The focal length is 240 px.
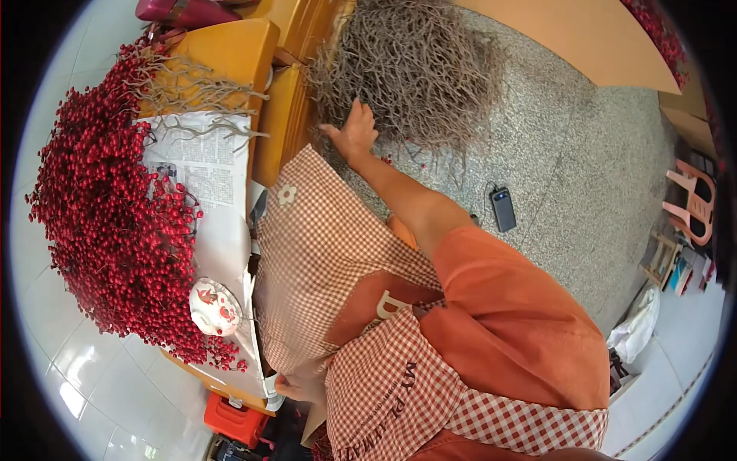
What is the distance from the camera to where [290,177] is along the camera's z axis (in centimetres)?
40.4

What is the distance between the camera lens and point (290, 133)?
1.496 ft

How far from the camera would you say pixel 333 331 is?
0.36 meters

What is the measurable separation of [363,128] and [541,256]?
2.887 ft

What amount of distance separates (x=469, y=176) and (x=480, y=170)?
1.88 inches

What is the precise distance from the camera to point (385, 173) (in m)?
0.39

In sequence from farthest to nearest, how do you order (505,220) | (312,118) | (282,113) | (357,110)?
1. (505,220)
2. (312,118)
3. (357,110)
4. (282,113)

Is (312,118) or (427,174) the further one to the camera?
(427,174)

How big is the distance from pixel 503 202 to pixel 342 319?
2.132 ft

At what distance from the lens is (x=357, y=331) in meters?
0.37

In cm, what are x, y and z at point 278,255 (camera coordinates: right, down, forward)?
(-15.3, 4.1, 36.2)

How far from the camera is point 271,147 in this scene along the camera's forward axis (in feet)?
1.45

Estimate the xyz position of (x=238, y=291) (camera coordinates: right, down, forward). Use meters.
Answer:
(-0.226, 0.101, 0.343)

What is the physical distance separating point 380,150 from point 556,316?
26.49 inches

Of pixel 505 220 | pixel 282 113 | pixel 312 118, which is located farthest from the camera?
pixel 505 220

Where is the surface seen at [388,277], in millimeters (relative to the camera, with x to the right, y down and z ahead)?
(25, 74, 371)

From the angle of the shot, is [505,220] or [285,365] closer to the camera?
[285,365]

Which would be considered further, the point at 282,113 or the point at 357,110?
the point at 357,110

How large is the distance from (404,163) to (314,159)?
1.216 feet

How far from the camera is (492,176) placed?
711mm

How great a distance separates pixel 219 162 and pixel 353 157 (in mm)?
251

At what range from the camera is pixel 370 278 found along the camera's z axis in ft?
1.19

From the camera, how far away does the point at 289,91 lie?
387mm
